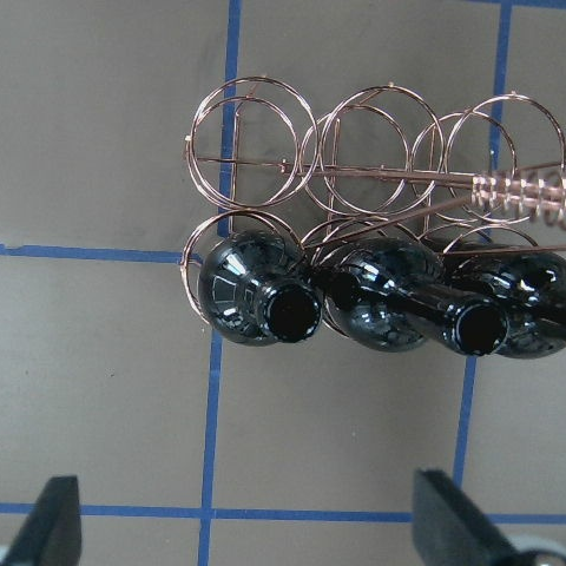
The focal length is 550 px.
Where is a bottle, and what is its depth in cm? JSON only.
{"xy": [258, 297], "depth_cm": 24.5}
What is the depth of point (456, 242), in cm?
39.9
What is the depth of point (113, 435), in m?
0.50
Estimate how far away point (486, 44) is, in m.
0.47
